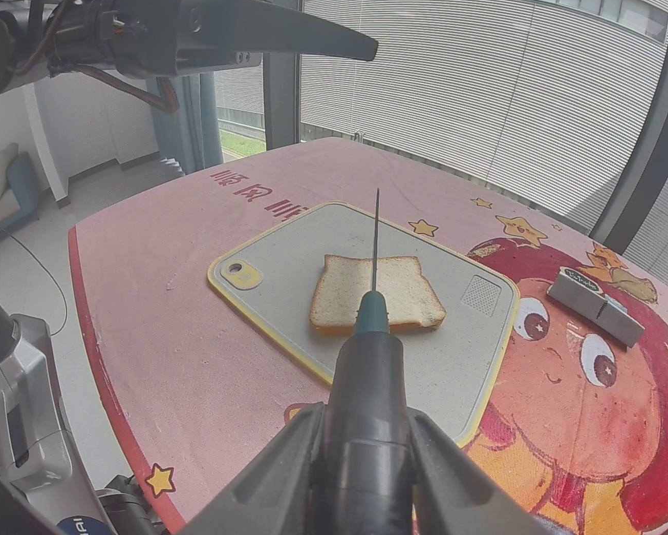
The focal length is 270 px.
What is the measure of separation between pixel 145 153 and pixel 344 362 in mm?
3182

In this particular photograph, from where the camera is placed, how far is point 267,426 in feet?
0.484

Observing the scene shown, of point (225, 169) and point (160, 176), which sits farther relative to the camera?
point (160, 176)

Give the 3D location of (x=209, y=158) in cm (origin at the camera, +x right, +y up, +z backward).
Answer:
(-76.9, 66.2, -151.8)

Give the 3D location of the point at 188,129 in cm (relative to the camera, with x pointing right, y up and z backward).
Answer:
(-90.9, 83.6, -145.4)

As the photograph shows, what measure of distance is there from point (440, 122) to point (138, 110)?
2693 millimetres

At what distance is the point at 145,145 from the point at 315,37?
3.083 metres

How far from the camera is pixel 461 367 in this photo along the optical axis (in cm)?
17.4

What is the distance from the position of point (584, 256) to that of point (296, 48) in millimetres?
441

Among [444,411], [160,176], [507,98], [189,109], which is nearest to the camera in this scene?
[444,411]

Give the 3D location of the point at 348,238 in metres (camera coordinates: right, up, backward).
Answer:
(0.015, 0.031, -0.289)

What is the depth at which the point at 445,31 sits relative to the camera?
64.9cm

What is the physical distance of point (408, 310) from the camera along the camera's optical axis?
0.648 feet

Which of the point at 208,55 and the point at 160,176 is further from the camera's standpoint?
the point at 160,176

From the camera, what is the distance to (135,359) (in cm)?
17.6

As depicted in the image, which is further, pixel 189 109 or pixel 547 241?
pixel 189 109

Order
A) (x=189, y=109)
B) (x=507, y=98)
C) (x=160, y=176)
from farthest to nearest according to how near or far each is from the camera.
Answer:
1. (x=160, y=176)
2. (x=189, y=109)
3. (x=507, y=98)

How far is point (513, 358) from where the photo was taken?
0.182m

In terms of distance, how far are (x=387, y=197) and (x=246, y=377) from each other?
11.92 inches

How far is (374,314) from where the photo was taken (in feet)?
0.308

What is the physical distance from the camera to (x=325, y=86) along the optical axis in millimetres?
1108

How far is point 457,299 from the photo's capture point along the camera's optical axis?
0.226 m

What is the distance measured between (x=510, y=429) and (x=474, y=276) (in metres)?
0.152
